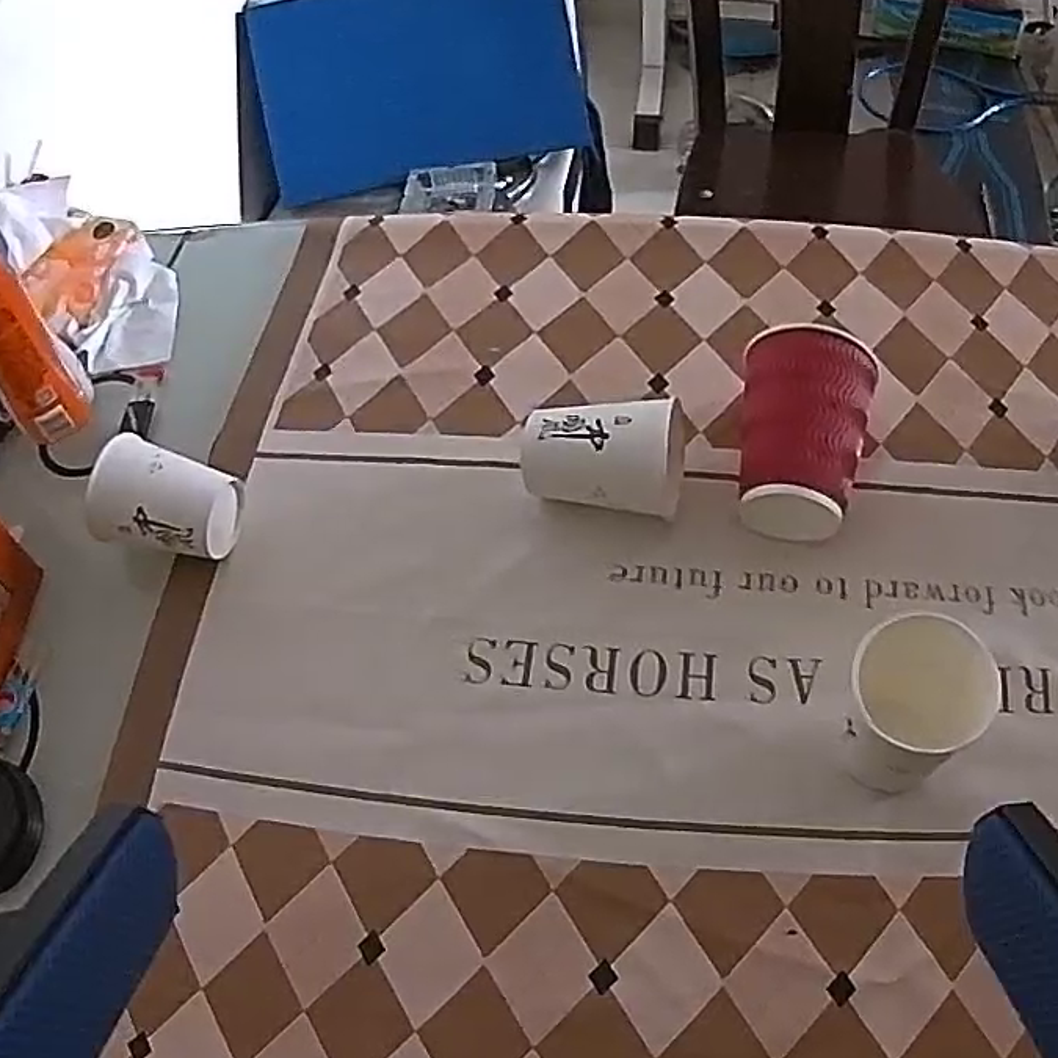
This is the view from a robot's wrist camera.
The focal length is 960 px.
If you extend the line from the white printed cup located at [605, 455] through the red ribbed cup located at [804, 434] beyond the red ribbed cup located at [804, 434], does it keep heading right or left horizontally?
right
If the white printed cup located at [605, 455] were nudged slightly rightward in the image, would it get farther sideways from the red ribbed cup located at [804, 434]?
no
